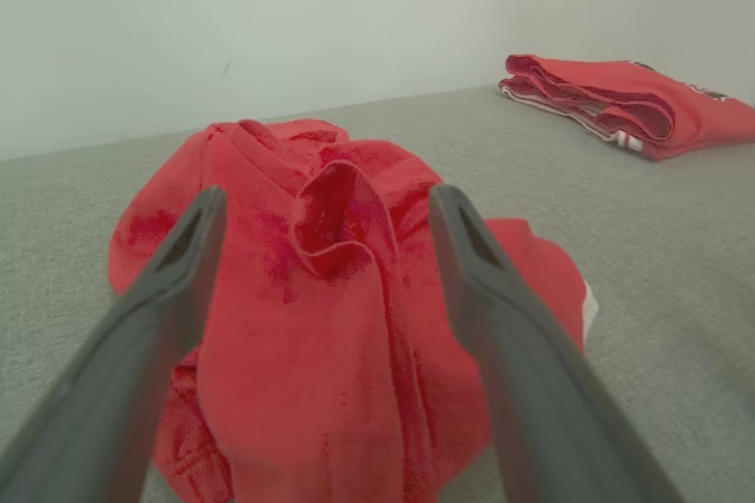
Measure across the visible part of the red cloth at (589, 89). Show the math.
Real size ≈ 20.3 cm
Edge pixels: (507, 59), (732, 143)
Size in the image = √((732 - 507)² + (143 - 59)²) = 240 px
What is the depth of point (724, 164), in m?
0.385
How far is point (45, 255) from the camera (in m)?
0.251
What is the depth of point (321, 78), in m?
0.615
